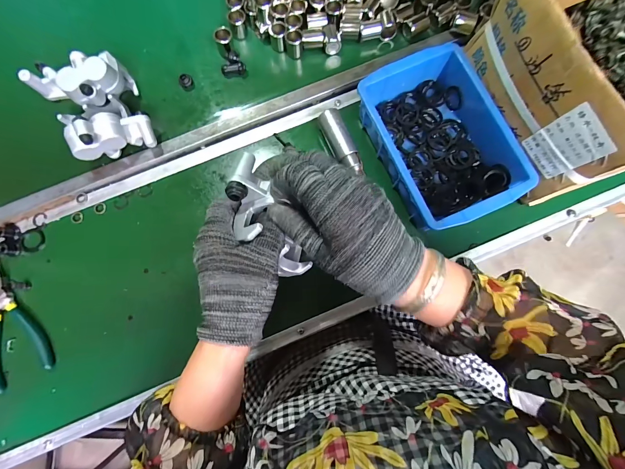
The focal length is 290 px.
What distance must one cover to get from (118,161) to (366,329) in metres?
0.412

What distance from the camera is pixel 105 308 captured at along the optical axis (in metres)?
0.371

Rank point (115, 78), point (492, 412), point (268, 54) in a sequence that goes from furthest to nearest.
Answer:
point (268, 54), point (115, 78), point (492, 412)

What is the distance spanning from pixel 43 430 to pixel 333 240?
0.426 meters

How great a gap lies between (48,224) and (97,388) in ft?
0.728

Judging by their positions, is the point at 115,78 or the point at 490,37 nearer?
the point at 490,37

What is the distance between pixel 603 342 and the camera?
0.743ft

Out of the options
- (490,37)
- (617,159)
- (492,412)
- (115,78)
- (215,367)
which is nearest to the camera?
(492,412)

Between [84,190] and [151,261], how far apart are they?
135 millimetres

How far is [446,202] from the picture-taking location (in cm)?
36.3

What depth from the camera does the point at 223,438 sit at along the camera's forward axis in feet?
0.767

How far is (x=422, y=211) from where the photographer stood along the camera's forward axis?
0.329 meters

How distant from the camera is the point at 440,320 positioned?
0.745ft

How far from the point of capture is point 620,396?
0.194 meters

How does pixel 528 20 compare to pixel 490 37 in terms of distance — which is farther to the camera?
pixel 490 37

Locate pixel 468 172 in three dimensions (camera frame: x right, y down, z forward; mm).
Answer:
(204, -81, 382)

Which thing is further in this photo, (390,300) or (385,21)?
(385,21)

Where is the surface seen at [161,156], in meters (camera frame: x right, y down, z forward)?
(-0.203, -0.104, 0.394)

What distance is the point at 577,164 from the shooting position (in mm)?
290

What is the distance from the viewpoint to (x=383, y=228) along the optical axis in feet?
0.709

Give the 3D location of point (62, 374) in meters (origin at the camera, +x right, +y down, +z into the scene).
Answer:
(-0.305, 0.170, 0.357)

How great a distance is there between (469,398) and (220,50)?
0.500 m

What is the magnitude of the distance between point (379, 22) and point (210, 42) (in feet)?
0.804
